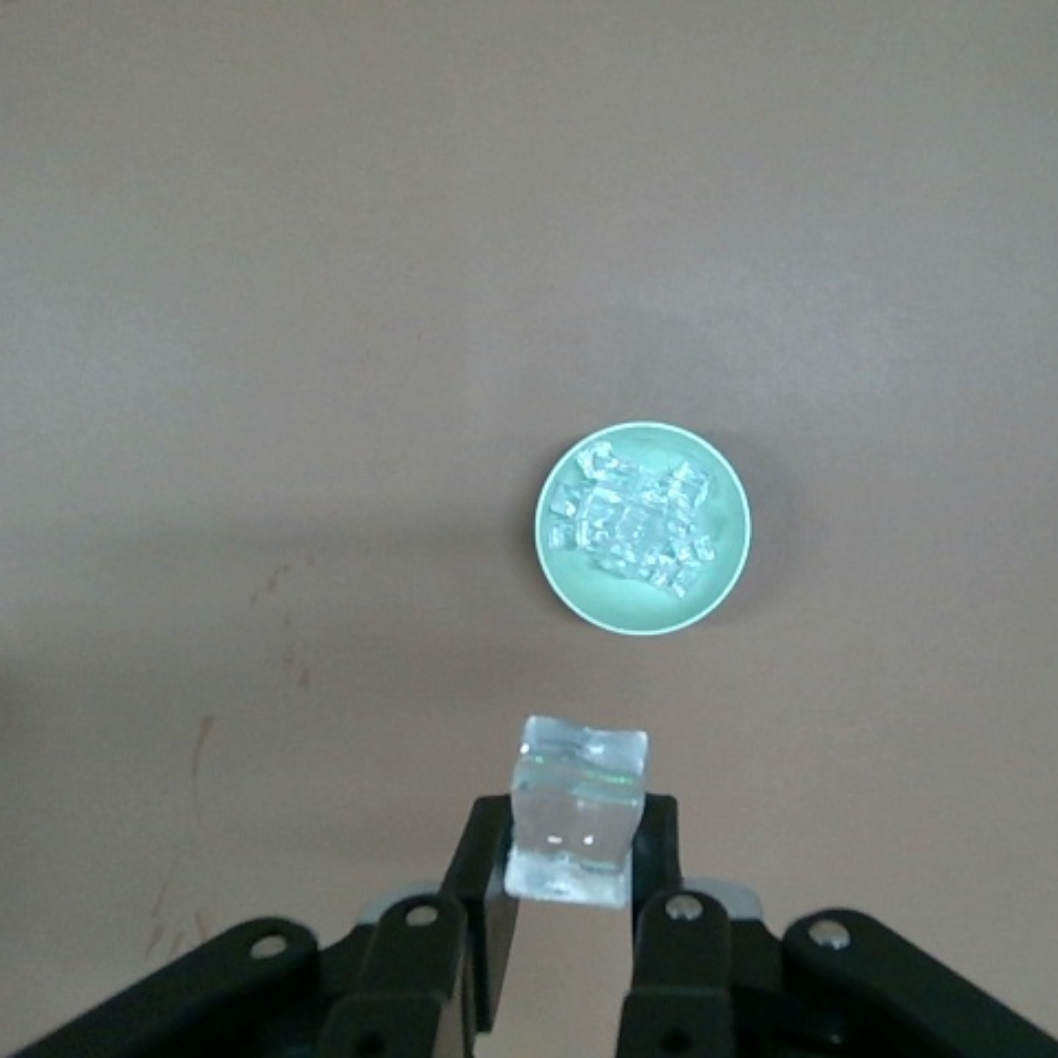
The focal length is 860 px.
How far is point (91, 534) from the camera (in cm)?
58.3
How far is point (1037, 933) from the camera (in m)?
0.630
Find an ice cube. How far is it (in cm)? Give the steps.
Position in the image: (576, 783)
Edges: (568, 900), (584, 729)
Size in pixels = √((584 - 568)² + (900 - 729)²) = 172 px
True size ≈ 3.1 cm
Distance from the camera = focal length · true size / size in pixels = 860 · 3.1 / 172 = 15.5 cm
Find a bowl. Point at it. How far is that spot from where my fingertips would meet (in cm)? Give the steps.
Where the fingertips would meet: at (572, 843), depth ≈ 16.4 cm
Bowl: at (631, 607), depth ≈ 56.4 cm
Forward = object depth - fingertip depth = 56.4 - 16.4 = 40.0 cm
Right of the fingertips ≈ 1.3 cm
Down from the fingertips ≈ -1.0 cm
Straight-line distance = √(forward² + right² + down²) = √(40.0² + 1.3² + (-1.0)²) = 40.0 cm
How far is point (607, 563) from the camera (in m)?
0.567
